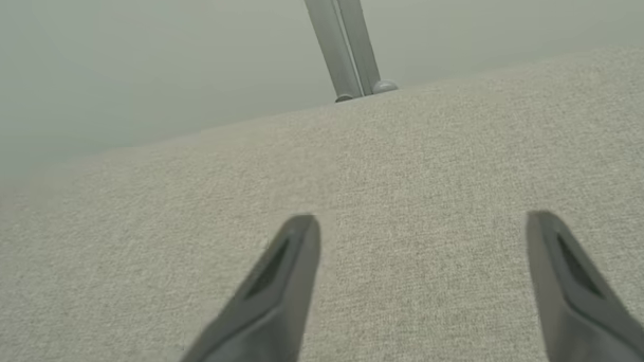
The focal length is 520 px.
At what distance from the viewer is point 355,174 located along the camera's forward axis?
0.35 meters

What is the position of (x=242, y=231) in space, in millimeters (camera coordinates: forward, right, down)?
(329, -47, 31)

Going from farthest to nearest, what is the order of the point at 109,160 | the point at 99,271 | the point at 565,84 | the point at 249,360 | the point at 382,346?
the point at 109,160 → the point at 565,84 → the point at 99,271 → the point at 382,346 → the point at 249,360

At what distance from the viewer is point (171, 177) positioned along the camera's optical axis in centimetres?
43.0

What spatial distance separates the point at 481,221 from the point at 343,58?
0.56 meters

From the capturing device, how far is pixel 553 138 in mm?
315

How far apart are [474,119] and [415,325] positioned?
0.19 meters

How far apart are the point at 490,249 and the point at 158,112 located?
72.6 centimetres

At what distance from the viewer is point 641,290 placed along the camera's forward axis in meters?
0.21

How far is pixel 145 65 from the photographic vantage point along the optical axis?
834 mm

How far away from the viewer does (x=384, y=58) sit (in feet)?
2.59

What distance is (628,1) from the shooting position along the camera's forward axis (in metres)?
0.68

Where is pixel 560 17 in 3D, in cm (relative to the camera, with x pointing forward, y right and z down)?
(70.9, 34.2, -23.6)

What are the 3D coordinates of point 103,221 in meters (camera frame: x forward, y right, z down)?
(0.399, -0.154, 0.029)

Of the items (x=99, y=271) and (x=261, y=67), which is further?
(x=261, y=67)

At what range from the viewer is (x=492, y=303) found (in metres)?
0.23

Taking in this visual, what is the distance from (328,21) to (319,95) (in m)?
0.12

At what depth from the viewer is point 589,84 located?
367mm

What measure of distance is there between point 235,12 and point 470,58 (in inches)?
13.70

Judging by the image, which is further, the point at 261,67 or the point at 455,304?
the point at 261,67

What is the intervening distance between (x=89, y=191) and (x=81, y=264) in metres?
0.12

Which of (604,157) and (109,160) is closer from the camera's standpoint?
(604,157)

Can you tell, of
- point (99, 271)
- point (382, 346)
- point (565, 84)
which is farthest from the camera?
point (565, 84)
